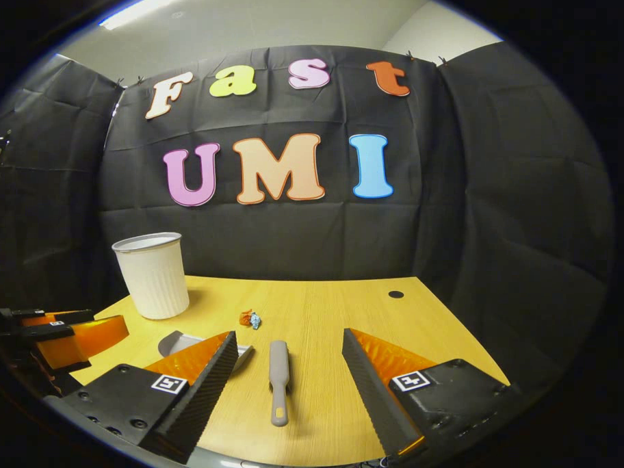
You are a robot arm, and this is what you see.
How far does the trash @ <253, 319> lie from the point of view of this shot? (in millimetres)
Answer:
The camera is 561 millimetres from the trash @ <253, 319>.
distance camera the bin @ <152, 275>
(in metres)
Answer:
0.50 metres or so.
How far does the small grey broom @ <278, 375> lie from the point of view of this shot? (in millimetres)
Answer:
Maybe 300 millimetres.
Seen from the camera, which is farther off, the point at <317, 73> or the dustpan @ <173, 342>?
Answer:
The point at <317, 73>.
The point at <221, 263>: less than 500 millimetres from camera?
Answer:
no
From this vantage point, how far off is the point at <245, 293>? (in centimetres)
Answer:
Approximately 79 centimetres.
